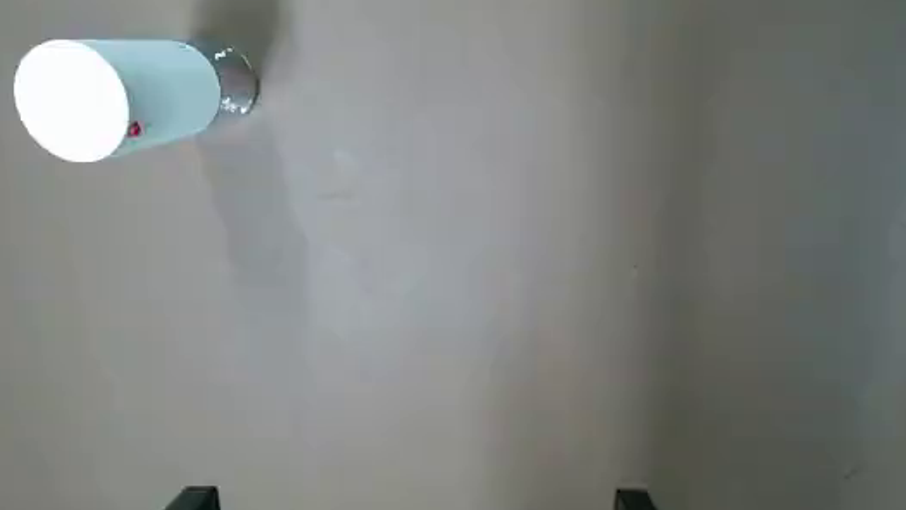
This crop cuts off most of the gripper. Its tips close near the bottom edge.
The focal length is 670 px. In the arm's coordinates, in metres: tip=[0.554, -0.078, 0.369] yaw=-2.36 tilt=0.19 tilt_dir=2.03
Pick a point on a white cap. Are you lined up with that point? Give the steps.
White cap: pixel (69, 92)
Spot straight below the gripper: (484, 201)
Gap right in the image ≈ -0.198 m
Gap up in the image ≈ 0.089 m
Image right, in the arm's axes = (cos(yaw), sin(yaw)) = (cos(-2.36), sin(-2.36)) = (-0.710, -0.704)
Image up, in the arm's axes = (-sin(yaw), cos(yaw)) = (0.704, -0.710)
Move = gap right × image right + gap up × image up = -0.198 × (-0.710, -0.704) + 0.089 × (0.704, -0.710) = (0.203, 0.076) m
Goal = tip + move = (0.554, -0.078) + (0.203, 0.076) = (0.757, -0.002) m
Distance to move = √(0.203² + 0.076²) = 0.217 m
Lined up (within 0.02 m)? 0.217 ≥ 0.02, so no
